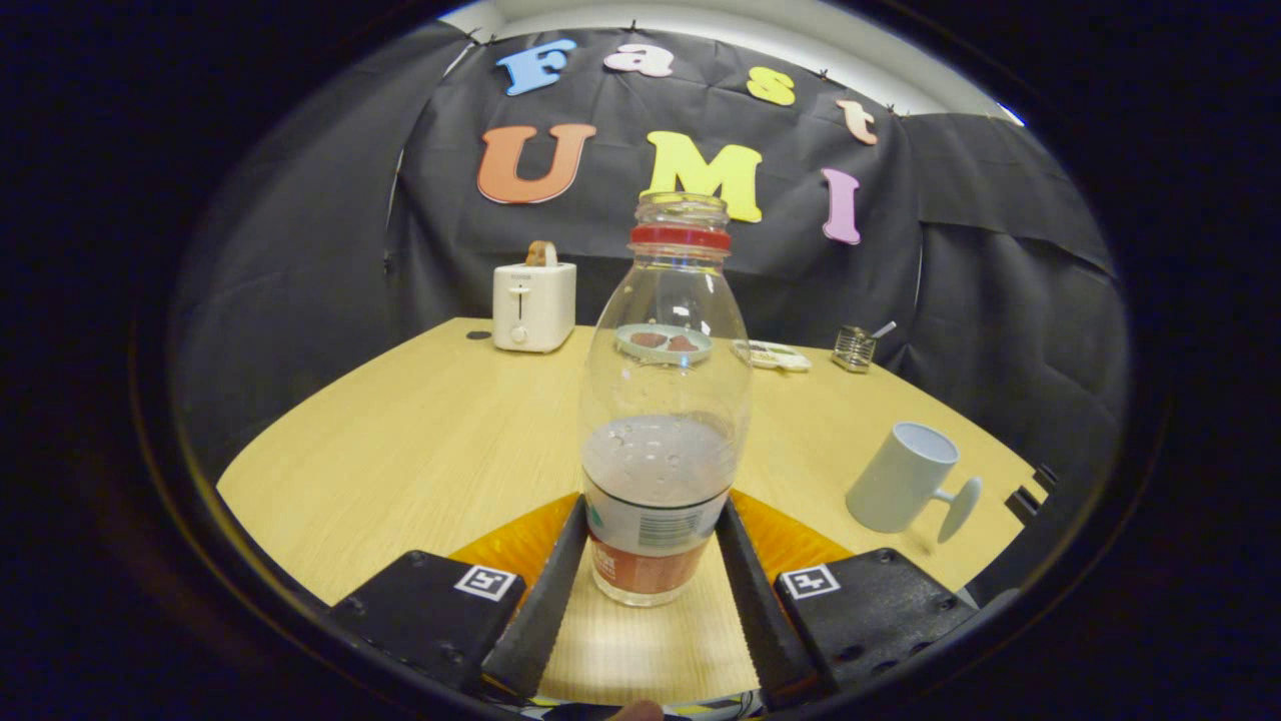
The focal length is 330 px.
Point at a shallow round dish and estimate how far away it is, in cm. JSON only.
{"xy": [647, 353], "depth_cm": 9.3}
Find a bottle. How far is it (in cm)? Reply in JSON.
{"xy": [665, 409], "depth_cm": 9.5}
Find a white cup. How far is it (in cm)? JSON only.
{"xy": [896, 487], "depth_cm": 20.5}
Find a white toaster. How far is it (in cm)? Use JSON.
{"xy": [531, 286], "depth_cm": 49.3}
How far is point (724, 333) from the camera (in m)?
0.096
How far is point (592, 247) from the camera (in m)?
0.747
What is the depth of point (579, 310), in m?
0.796
